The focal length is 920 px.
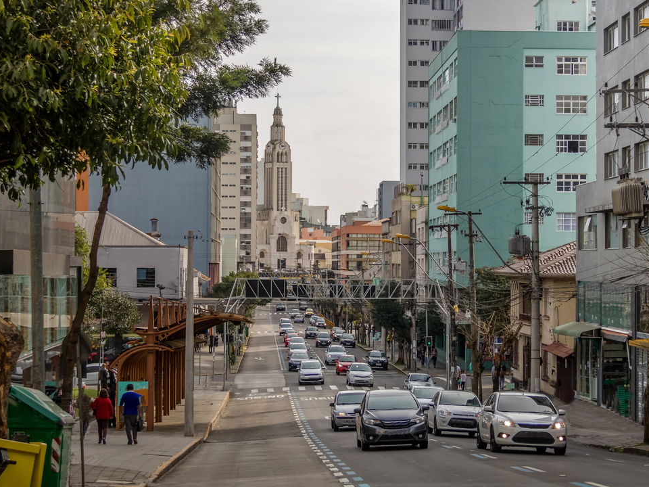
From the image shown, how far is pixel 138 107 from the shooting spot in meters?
11.0

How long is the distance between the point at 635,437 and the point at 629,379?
7652mm

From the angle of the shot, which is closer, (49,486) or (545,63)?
(49,486)

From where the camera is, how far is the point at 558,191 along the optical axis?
215ft

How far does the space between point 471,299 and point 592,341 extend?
566cm

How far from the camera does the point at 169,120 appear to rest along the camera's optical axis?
38.7 ft

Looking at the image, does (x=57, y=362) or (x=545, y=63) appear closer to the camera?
(x=57, y=362)

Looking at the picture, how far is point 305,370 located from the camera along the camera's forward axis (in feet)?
188

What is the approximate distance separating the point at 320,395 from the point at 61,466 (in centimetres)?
4108

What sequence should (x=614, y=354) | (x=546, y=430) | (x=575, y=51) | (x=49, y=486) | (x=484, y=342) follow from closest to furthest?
(x=49, y=486)
(x=546, y=430)
(x=614, y=354)
(x=484, y=342)
(x=575, y=51)

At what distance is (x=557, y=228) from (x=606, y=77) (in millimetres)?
28640

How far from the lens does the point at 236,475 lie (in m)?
17.3

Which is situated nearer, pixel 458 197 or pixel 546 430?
pixel 546 430

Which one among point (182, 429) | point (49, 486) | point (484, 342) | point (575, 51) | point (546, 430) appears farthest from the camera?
point (575, 51)

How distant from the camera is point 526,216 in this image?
6625cm

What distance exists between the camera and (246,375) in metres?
67.3

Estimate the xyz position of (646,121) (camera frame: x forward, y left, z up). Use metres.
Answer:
(33.95, -12.07, 4.57)

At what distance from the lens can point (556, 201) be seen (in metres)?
65.7

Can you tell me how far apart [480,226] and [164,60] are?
57026 mm

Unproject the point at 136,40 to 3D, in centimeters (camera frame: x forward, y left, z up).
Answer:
(1120, 228, 246)

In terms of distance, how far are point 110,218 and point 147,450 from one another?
54.9m

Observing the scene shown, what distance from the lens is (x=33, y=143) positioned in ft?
36.0

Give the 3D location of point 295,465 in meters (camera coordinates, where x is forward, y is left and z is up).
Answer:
(19.09, 0.61, -4.61)
